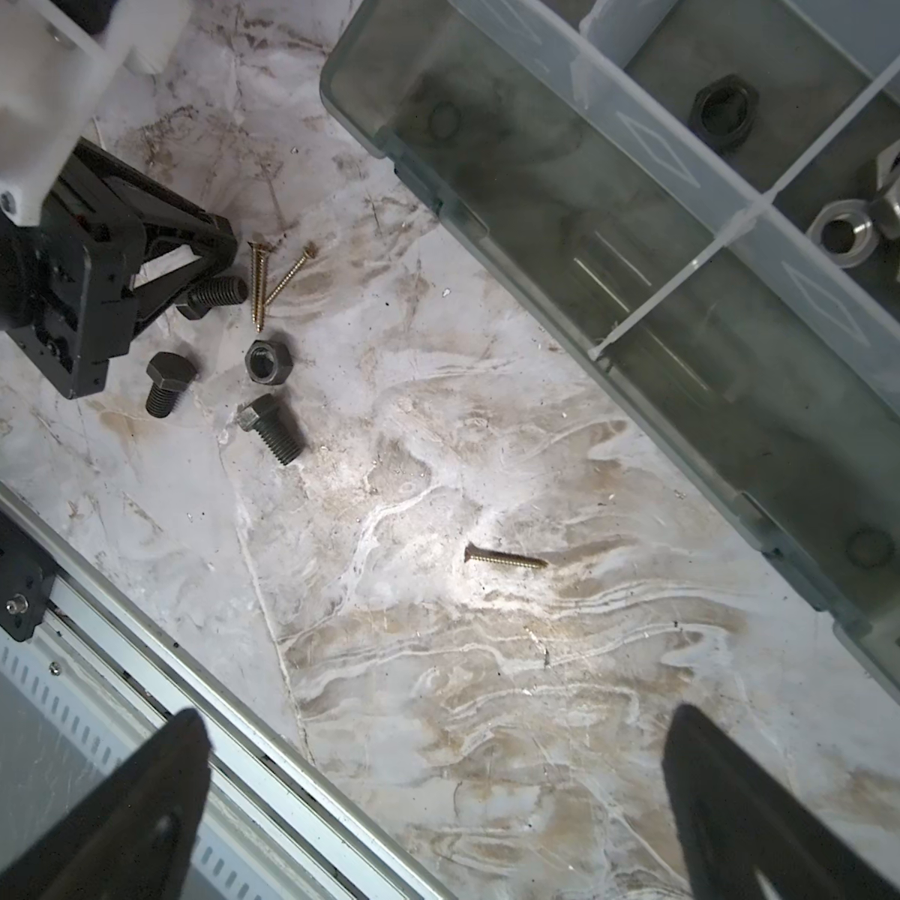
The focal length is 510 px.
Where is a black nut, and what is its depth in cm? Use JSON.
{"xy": [727, 109], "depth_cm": 18.7}
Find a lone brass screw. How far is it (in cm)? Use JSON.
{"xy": [505, 557], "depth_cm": 24.5}
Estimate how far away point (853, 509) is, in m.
0.197
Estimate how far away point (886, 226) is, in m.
0.168
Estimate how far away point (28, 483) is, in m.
0.352
